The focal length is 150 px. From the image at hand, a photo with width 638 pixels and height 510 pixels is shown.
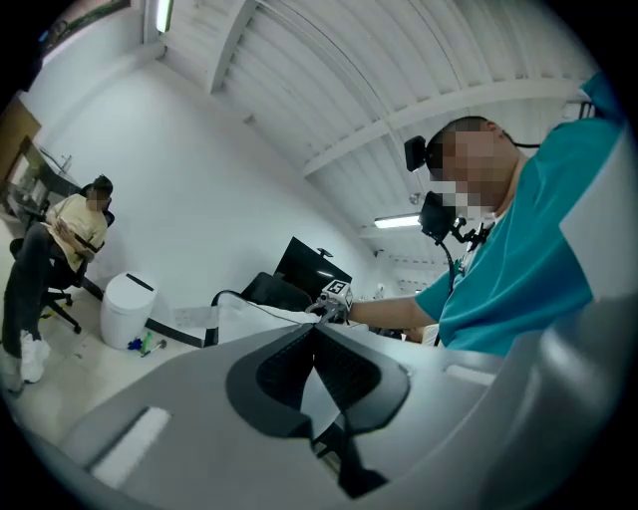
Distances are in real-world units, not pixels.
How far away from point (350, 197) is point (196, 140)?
2294mm

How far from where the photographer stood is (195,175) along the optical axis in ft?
4.161

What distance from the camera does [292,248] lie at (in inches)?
63.84

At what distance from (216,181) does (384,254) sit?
352.6 cm

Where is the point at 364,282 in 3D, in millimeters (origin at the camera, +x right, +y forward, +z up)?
(1032, 3168, -672)

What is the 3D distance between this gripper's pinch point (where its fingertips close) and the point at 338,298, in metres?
0.341

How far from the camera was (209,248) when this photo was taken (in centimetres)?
140.2

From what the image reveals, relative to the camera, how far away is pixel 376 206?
7.620 feet

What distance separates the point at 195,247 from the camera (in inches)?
51.73

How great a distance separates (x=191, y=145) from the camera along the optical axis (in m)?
1.184

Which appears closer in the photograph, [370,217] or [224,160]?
[224,160]

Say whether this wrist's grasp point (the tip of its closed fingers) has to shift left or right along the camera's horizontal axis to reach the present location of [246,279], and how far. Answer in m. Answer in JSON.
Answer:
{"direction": "left", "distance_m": 0.828}

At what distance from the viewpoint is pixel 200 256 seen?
1.342 meters

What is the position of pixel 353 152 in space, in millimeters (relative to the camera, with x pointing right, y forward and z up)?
(449, 1642, 1224)

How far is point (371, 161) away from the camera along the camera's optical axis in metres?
1.650

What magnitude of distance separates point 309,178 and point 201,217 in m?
1.649

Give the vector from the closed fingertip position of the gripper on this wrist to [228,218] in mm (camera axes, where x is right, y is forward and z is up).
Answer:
(-996, 1421, 425)

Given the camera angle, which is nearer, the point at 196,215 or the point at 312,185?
the point at 196,215

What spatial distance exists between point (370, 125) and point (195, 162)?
1.911 meters

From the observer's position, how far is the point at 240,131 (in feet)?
5.044

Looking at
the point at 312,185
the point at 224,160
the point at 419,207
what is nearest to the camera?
the point at 224,160

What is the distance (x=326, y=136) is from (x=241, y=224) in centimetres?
147.4

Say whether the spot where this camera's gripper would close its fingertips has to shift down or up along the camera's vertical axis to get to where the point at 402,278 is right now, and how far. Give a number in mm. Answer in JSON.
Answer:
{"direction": "down", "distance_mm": 746}

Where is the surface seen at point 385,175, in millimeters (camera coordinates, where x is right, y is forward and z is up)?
(885, 1738, 987)

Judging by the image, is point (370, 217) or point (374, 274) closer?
point (370, 217)

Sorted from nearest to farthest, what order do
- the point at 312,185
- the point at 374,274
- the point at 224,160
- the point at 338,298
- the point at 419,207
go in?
the point at 338,298 < the point at 224,160 < the point at 419,207 < the point at 312,185 < the point at 374,274

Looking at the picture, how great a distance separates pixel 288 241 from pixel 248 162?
1159mm
